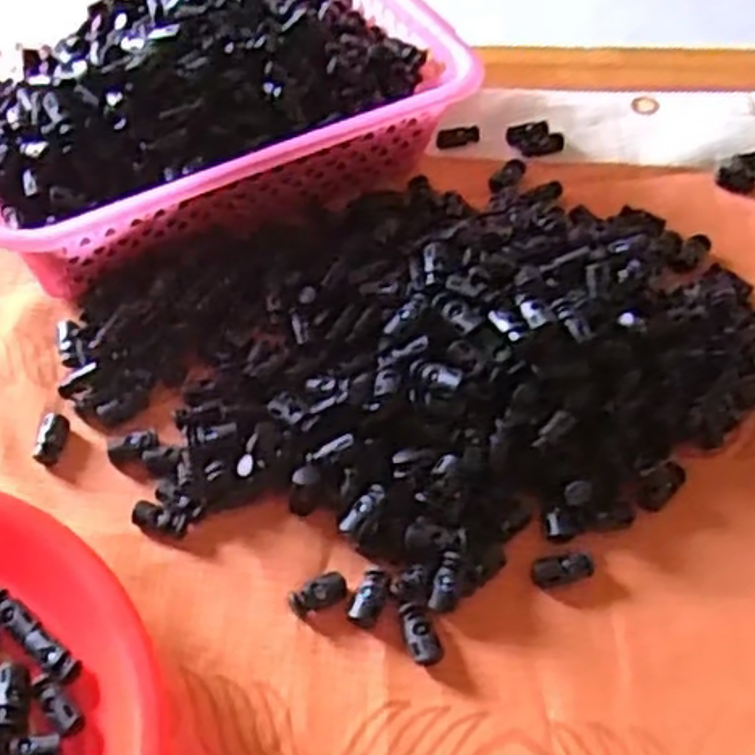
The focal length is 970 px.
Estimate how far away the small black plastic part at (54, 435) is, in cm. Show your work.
Opposite edges: (59, 412), (44, 465)
Actual size ≈ 2.9 cm
Size in the image = √((59 − 44)² + (465 − 412)²) = 55 px
Distance = focal length × actual size ÷ size in the image = 970 × 2.9 ÷ 55 = 51.1 cm
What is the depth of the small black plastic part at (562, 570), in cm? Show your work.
Opposite edges: (530, 577), (594, 564)
Actual size ≈ 3.1 cm
Size in the image = √((594 − 530)² + (577 − 564)²) = 65 px
Distance = focal length × actual size ÷ size in the image = 970 × 3.1 ÷ 65 = 46.3 cm
